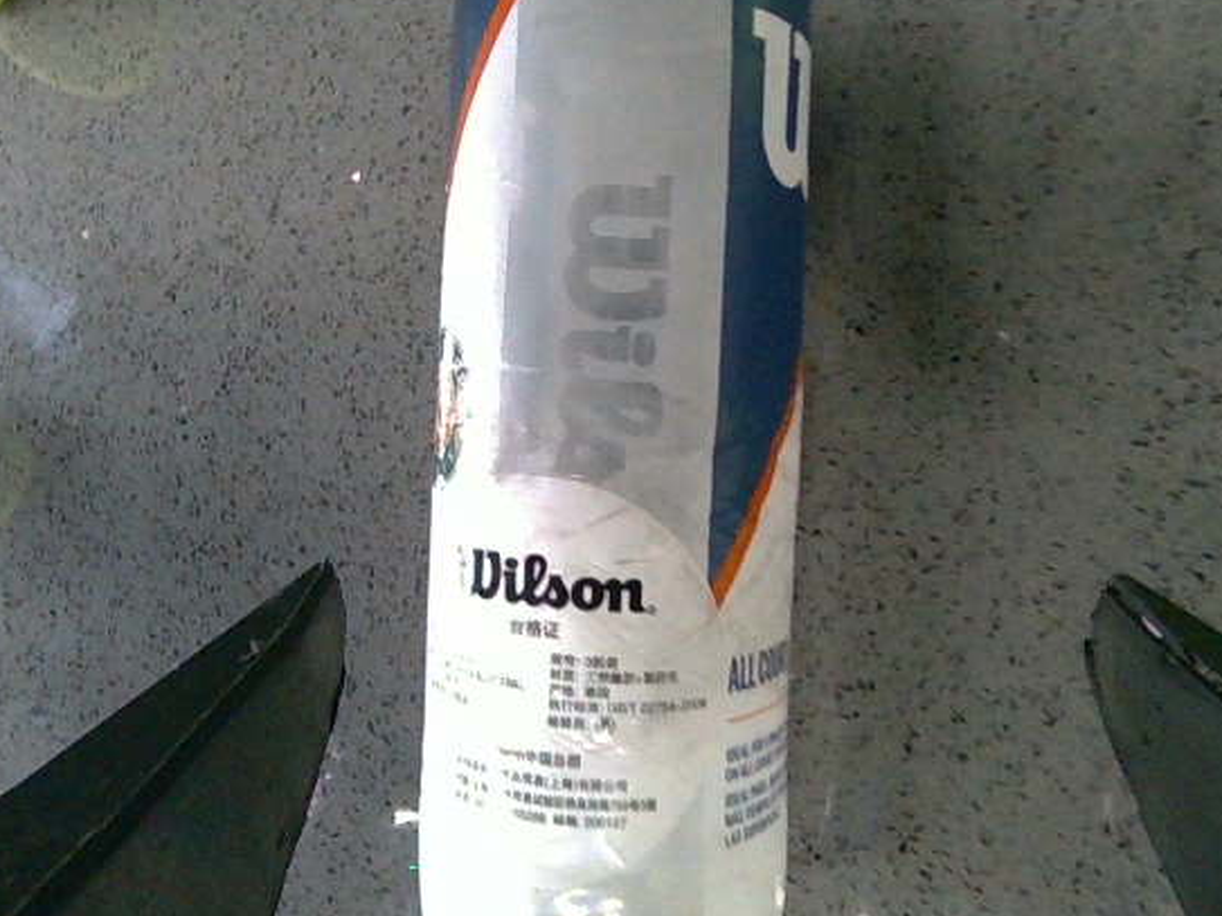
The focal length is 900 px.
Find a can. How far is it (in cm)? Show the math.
Pixel: (622, 275)
Opposite edges: (440, 394), (800, 406)
Apparent size = √((800 - 440)² + (406 - 394)²) = 360 px
Physical size ≈ 6.2 cm
Distance from the camera = focal length · physical size / apparent size = 900 · 6.2 / 360 = 15.5 cm
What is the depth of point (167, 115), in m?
0.30
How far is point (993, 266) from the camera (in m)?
0.19
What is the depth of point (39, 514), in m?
0.30
